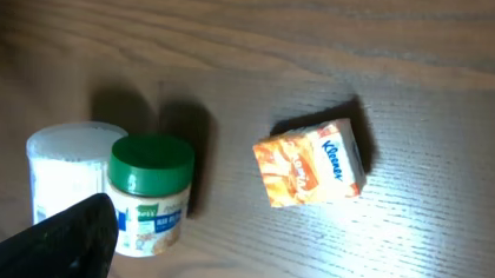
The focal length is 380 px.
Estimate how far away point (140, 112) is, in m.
0.358
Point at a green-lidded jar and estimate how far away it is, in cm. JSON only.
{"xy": [151, 161], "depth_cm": 29.7}
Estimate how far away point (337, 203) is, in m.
0.299
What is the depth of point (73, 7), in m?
0.368
